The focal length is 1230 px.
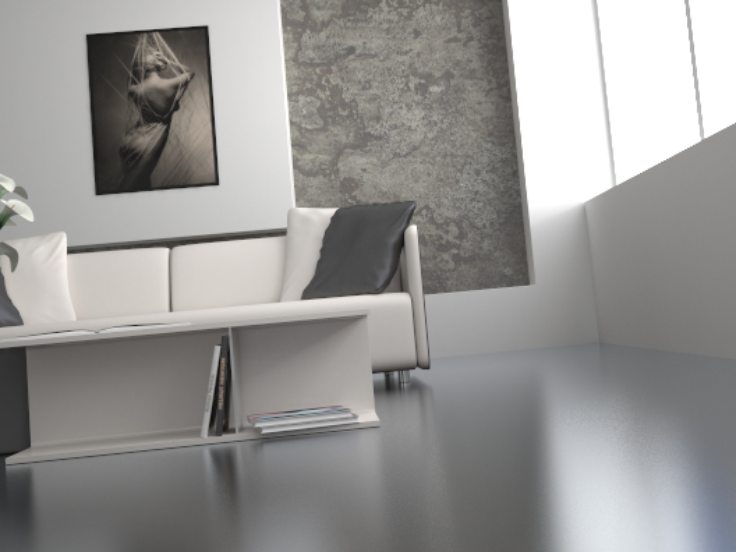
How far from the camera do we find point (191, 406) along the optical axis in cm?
360

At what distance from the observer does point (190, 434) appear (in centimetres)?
348

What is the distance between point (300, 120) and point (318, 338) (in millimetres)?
4433

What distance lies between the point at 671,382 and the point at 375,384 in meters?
1.77

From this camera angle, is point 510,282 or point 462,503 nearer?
point 462,503

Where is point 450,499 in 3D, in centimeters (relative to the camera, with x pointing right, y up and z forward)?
(13, -35, 196)

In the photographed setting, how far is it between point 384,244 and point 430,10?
10.1 ft

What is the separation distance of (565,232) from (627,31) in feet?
4.42

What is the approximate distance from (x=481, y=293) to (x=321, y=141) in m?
1.43

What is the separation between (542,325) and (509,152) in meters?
1.16

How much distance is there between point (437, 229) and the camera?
7.86 metres

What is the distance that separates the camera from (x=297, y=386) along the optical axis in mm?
3610

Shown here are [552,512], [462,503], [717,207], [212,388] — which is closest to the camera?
[552,512]

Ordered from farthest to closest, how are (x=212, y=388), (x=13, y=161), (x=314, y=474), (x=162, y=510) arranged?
1. (x=13, y=161)
2. (x=212, y=388)
3. (x=314, y=474)
4. (x=162, y=510)

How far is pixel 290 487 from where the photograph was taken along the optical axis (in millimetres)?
2300

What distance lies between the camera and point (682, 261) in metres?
5.32

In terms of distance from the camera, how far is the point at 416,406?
391 centimetres

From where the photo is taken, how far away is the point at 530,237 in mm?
7601

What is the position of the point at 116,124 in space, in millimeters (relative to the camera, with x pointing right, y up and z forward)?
(-1538, 932, 7599)

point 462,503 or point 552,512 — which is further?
point 462,503

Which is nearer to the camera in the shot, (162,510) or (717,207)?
(162,510)

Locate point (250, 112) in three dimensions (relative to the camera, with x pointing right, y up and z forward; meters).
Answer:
(-0.73, 1.02, 7.61)

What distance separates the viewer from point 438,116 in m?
7.88
